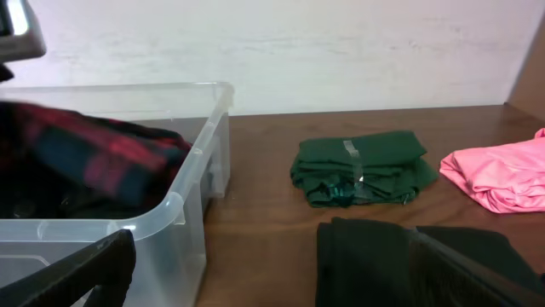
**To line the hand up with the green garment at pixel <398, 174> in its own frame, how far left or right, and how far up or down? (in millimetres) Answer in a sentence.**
The gripper should go 161 mm right and 100 mm down.

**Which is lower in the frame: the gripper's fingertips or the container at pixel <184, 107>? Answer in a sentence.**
The gripper's fingertips are lower in the frame.

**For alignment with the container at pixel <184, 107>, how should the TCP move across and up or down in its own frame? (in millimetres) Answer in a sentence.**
The sideways and vertical offset from the gripper's axis to the container at pixel <184, 107> is 124 mm left and 35 mm down.

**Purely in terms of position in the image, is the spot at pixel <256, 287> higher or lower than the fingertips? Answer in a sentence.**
The spot at pixel <256, 287> is lower in the image.

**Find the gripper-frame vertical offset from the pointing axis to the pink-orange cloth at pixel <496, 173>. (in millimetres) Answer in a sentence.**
You'd move 93 mm down.

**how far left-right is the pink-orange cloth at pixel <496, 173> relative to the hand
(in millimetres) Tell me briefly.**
Best guess: 279 mm right.

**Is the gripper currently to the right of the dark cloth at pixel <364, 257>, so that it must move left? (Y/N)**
N

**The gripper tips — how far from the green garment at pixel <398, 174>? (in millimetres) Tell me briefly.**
Estimated at 303 mm.

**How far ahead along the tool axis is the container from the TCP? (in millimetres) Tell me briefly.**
312 mm ahead.

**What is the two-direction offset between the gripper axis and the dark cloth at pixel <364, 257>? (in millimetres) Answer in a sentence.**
To line the gripper up with the dark cloth at pixel <364, 257> in its own frame, it should move 88 mm right and 126 mm down.

